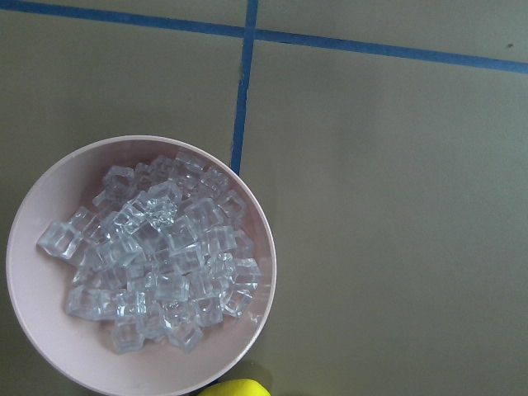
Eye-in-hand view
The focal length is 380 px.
> how wide the ice at x=127, y=338 is?
Best guess: 2.5 centimetres.
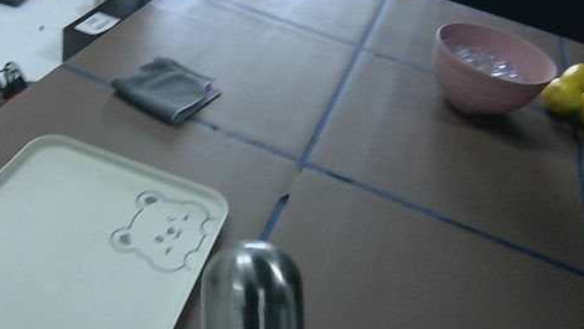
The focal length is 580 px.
> how wide the pink bowl at x=526, y=62 is?
Best guess: 16.0 centimetres.
